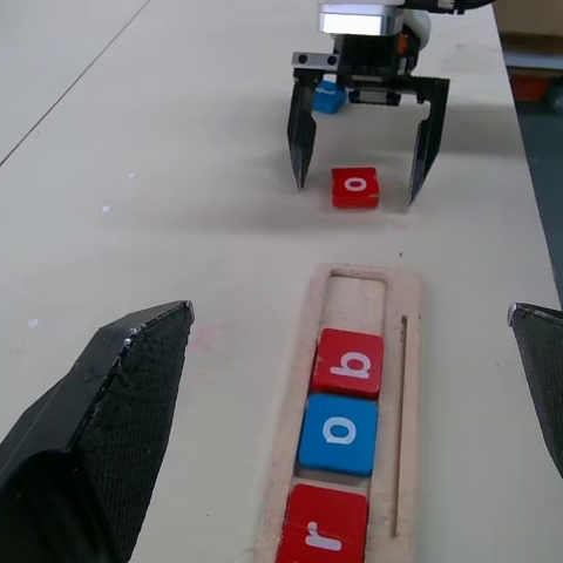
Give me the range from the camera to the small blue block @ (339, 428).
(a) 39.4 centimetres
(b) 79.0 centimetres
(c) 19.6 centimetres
(c)
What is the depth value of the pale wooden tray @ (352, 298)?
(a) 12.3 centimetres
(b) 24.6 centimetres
(b)
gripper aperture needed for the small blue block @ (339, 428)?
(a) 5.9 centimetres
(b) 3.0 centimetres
(b)
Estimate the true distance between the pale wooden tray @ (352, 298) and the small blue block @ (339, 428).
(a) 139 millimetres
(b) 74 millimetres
(b)
